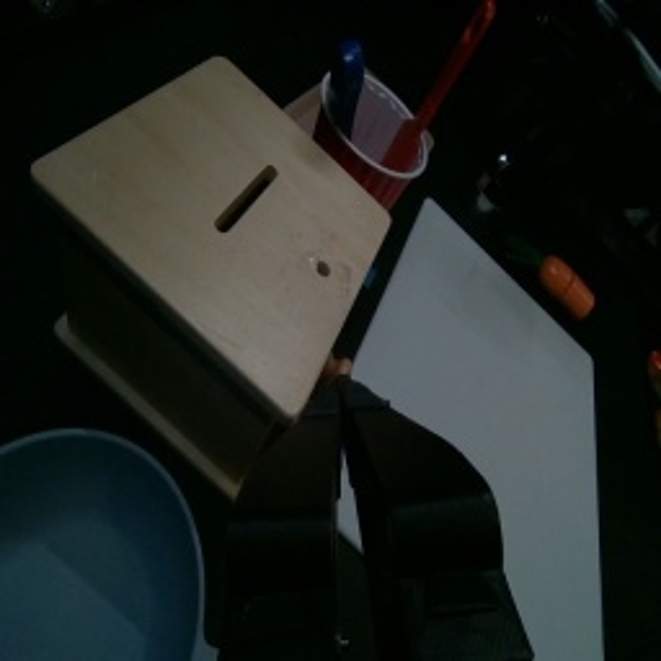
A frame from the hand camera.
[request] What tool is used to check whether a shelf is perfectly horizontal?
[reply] A spirit level.
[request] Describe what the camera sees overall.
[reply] In a dimly lit scene, a light wooden box with a slot and a small hole in its top sits on a dark surface, with a red cup holding blue and red utensils behind it. A white board lies to the right with an orange carrot-like object beyond it, and part of a blue bowl shows at the lower left. The black jaws of a gripper reach in from the bottom.
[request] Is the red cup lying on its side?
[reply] No, it's upright.
[request] Depth of the tan box at pixel (220,246) from the viewer?
[reply] 19.8 cm
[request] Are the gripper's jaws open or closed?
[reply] Closed, or very nearly so.
[request] Could you estimate how far the grey-blue bowl at pixel (91,556) is from the camera?
[reply] 20.0 cm
